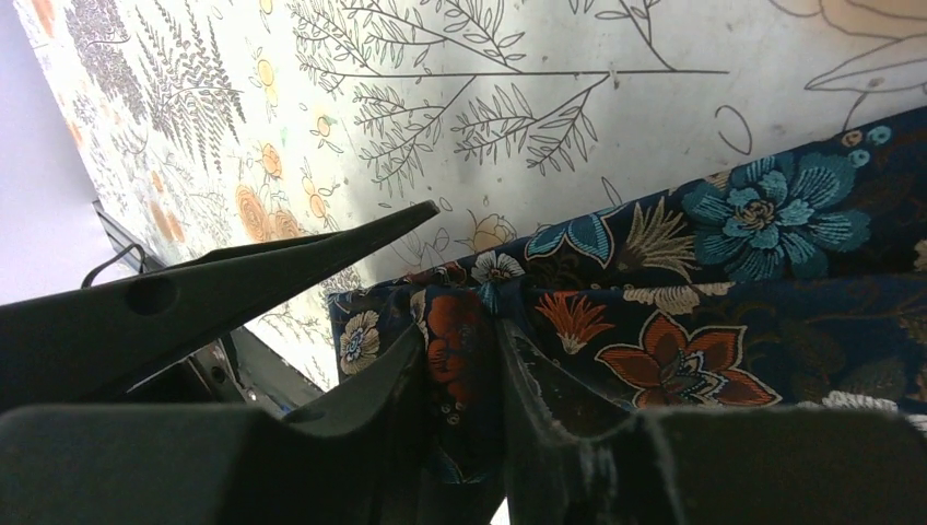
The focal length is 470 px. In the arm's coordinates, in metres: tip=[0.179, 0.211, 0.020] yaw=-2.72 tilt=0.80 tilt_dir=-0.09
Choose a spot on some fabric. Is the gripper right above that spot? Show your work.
Fabric: pixel (728, 292)
Where the gripper would land: (499, 303)
Gap right in the image ≈ 0.067 m
Gap up in the image ≈ 0.038 m
Image right, in the arm's axes = (cos(yaw), sin(yaw)) = (cos(-2.72), sin(-2.72)) = (-0.912, -0.409)
Image up, in the arm's axes = (-sin(yaw), cos(yaw)) = (0.409, -0.912)
Move = gap right × image right + gap up × image up = 0.067 × (-0.912, -0.409) + 0.038 × (0.409, -0.912) = (-0.046, -0.062) m
New position = tip + move = (0.179, 0.211) + (-0.046, -0.062) = (0.133, 0.149) m
Length of the move = √((-0.046)² + (-0.062)²) = 0.077 m
Lined up (within 0.02 m)? 0.077 ≥ 0.02, so no
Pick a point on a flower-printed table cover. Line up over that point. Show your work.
Flower-printed table cover: pixel (274, 117)
Where the gripper would land: (499, 303)
Gap right in the image ≈ -0.131 m
Gap up in the image ≈ 0.045 m
Image right, in the arm's axes = (cos(yaw), sin(yaw)) = (cos(-2.72), sin(-2.72)) = (-0.912, -0.409)
Image up, in the arm's axes = (-sin(yaw), cos(yaw)) = (0.409, -0.912)
Move = gap right × image right + gap up × image up = -0.131 × (-0.912, -0.409) + 0.045 × (0.409, -0.912) = (0.138, 0.013) m
New position = tip + move = (0.179, 0.211) + (0.138, 0.013) = (0.317, 0.224) m
Length of the move = √(0.138² + 0.013²) = 0.139 m
Lined up before moving (within 0.02 m)? 0.139 ≥ 0.02, so no
